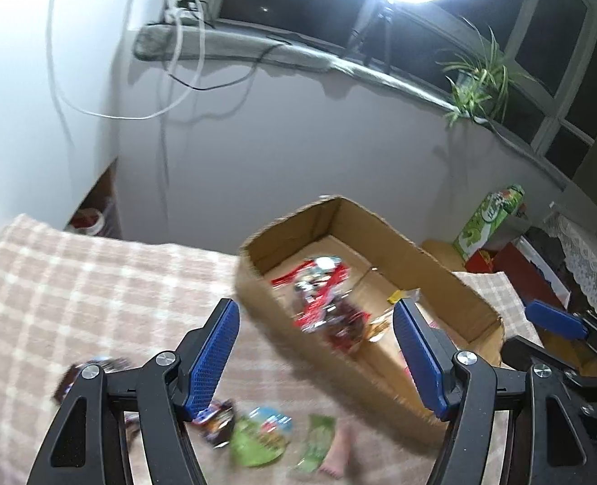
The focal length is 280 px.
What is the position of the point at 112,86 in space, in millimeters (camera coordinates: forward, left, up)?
(430, 409, 326)

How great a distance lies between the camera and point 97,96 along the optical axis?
38.8 centimetres

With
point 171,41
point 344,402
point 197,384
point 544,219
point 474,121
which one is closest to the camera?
point 197,384

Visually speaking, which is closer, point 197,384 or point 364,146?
point 197,384

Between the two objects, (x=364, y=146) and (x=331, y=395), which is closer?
(x=331, y=395)

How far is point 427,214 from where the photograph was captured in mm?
810

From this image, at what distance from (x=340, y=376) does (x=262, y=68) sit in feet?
1.813

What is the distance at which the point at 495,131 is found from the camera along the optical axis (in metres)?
0.607

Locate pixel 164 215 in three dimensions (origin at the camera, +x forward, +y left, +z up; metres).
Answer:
(0.715, 0.376, 0.071)

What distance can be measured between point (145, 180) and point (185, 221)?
0.165 metres

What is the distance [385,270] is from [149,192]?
2.041 ft

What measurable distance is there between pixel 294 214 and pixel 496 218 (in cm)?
78.9

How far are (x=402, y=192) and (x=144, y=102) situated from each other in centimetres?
70.7

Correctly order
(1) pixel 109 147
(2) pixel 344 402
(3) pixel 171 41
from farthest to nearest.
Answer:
(1) pixel 109 147, (3) pixel 171 41, (2) pixel 344 402

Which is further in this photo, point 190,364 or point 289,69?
point 289,69

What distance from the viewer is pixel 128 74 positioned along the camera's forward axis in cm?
44.3

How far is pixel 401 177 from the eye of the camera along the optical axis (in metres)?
0.704

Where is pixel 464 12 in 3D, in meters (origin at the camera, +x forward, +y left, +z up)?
(0.874, -0.844, 1.195)

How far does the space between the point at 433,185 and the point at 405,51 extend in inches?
33.45

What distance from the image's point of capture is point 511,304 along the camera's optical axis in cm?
37.0

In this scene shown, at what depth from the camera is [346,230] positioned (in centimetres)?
34.8

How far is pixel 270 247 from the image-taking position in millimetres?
276

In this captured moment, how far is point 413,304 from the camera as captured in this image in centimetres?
10.6
